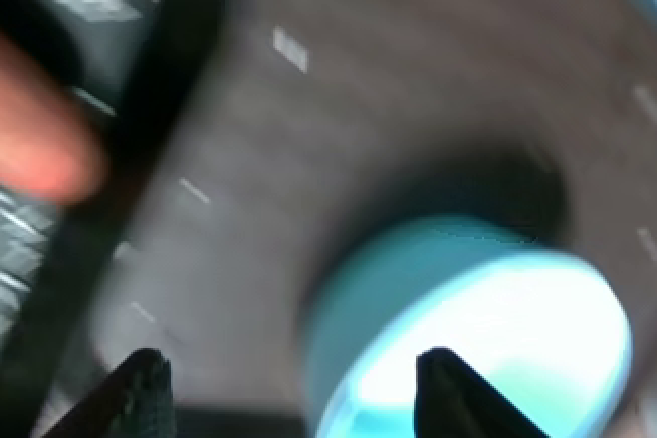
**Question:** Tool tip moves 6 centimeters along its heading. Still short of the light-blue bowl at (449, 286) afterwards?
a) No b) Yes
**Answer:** b

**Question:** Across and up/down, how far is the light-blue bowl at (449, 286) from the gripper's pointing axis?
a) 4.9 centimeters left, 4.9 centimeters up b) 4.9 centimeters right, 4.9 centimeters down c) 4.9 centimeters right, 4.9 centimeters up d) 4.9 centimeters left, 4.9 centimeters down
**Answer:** b

